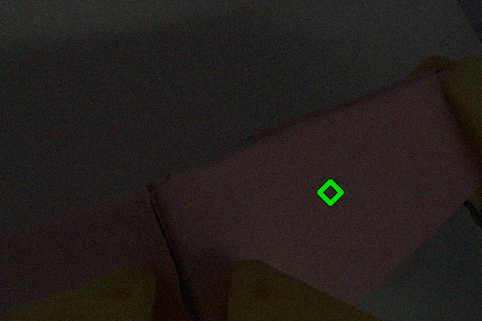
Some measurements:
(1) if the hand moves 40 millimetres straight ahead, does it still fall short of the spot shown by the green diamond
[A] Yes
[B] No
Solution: B
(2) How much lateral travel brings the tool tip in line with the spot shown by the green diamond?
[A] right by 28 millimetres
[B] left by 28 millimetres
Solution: A
